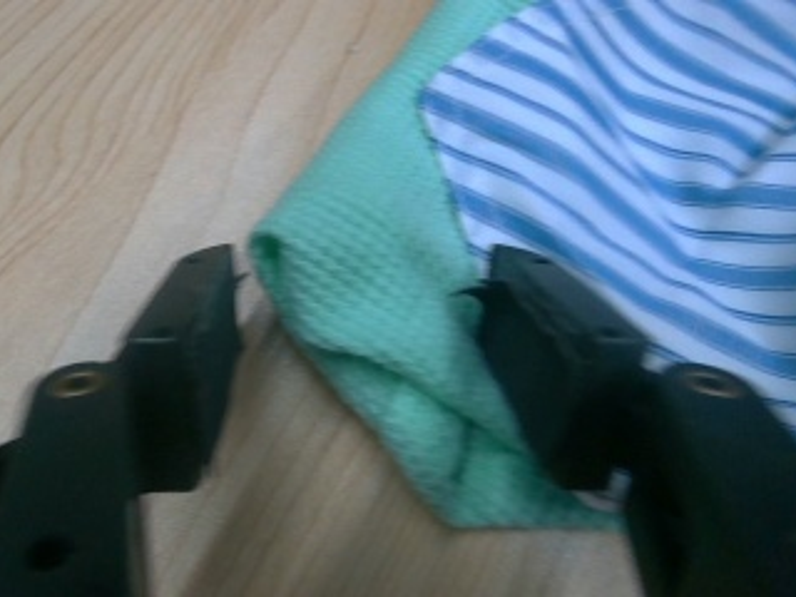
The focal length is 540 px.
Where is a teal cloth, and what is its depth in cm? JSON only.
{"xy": [356, 245], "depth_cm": 9.0}
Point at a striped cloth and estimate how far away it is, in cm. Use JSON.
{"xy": [640, 118], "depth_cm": 10.8}
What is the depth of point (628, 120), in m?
0.11
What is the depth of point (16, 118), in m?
0.13
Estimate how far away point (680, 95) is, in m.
0.11
